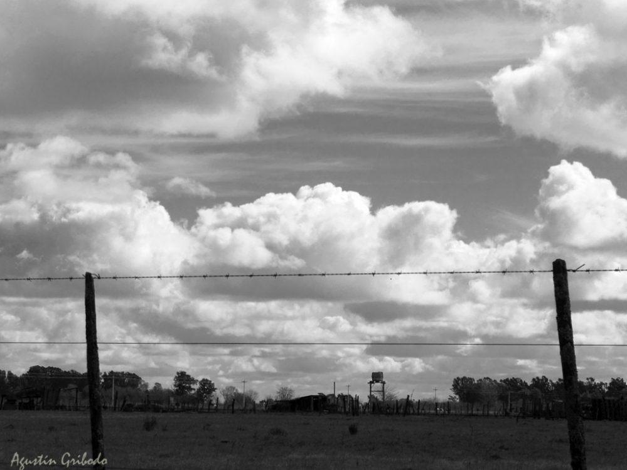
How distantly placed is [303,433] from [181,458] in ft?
56.2

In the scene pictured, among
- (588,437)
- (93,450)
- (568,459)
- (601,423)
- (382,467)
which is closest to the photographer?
(93,450)

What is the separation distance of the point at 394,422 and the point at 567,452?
96.4ft

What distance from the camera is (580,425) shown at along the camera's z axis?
14.5 meters

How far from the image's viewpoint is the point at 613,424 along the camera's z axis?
69.9m

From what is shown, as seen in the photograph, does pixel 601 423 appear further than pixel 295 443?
Yes

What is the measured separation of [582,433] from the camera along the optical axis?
47.7ft

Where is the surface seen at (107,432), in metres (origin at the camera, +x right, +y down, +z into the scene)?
(-11.12, 10.65, 44.18)

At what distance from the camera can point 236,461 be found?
2831 cm

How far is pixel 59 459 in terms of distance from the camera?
93.5 ft

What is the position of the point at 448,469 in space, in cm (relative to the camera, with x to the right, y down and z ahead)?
(445, 773, 2703)

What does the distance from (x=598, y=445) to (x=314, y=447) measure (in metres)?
14.5

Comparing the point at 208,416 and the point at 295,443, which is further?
the point at 208,416

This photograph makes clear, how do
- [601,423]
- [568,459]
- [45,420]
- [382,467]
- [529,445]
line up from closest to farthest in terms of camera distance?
[382,467], [568,459], [529,445], [45,420], [601,423]

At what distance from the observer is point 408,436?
4466 cm

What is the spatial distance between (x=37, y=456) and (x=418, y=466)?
13.3 meters

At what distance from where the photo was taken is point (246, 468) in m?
25.6

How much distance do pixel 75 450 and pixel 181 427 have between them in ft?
62.2

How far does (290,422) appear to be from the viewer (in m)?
62.7

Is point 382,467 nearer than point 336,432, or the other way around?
point 382,467

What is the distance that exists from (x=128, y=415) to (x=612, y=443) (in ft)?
162

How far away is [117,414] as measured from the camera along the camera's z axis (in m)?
79.6

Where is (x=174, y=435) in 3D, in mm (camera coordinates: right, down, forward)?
(-7127, 10321, 42153)
